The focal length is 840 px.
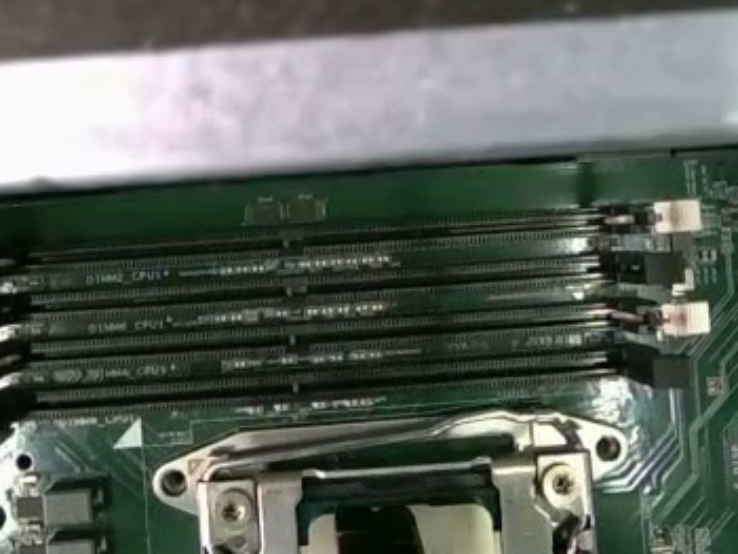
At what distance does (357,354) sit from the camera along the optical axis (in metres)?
0.18

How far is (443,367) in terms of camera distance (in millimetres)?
183

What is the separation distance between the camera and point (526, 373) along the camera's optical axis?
184mm

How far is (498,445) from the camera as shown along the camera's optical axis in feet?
0.61

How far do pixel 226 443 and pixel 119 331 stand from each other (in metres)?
0.03

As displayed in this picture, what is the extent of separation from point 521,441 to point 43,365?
0.339 ft

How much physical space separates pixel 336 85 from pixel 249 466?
0.16m

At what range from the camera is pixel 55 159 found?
0.107 feet

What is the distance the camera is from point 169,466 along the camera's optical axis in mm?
180

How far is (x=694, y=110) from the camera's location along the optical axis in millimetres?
34

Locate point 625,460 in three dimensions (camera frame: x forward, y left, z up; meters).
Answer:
(0.189, -0.055, -0.039)

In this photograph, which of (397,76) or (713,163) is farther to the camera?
(713,163)

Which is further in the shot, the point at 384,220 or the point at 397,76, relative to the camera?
the point at 384,220

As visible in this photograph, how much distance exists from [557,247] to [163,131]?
158mm

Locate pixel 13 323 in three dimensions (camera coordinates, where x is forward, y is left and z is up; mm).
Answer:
(171, 74, -10)

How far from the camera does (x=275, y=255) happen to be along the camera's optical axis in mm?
179

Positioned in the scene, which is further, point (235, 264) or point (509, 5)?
point (235, 264)

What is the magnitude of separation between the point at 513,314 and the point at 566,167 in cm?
3.4

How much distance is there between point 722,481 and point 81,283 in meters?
0.15

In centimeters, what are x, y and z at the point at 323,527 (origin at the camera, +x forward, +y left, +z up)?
(17.7, 1.0, -5.2)

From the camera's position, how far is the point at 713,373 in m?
0.19
